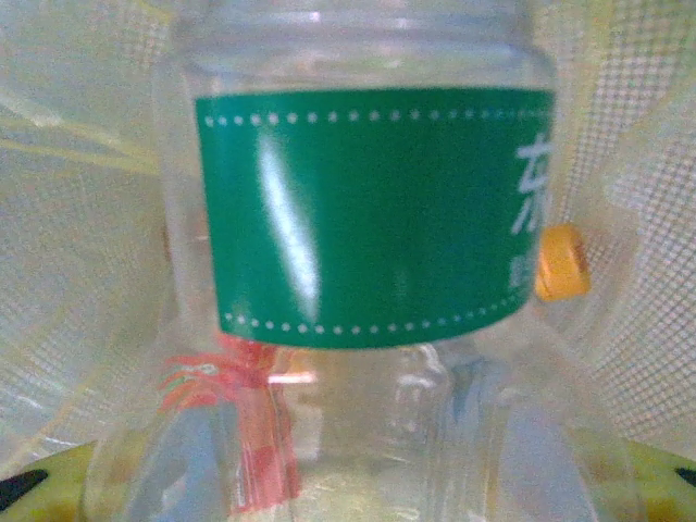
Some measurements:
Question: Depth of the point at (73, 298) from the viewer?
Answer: 177 millimetres.

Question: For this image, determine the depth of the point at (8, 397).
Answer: I'd say 148 millimetres.

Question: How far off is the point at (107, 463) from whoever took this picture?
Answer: Its depth is about 66 millimetres.

